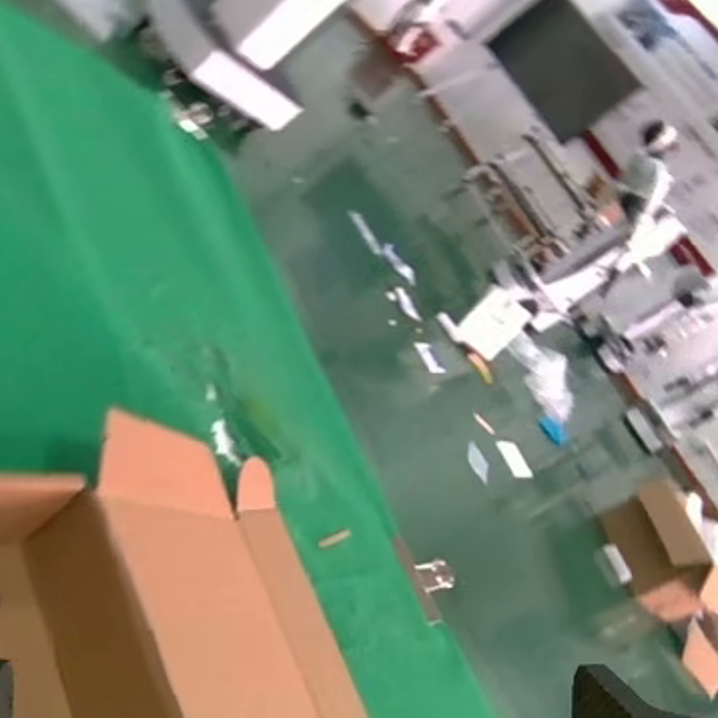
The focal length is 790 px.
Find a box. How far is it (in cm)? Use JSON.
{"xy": [676, 582], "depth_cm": 349.5}
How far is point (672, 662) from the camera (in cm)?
365.1
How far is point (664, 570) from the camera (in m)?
3.534
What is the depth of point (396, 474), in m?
2.709
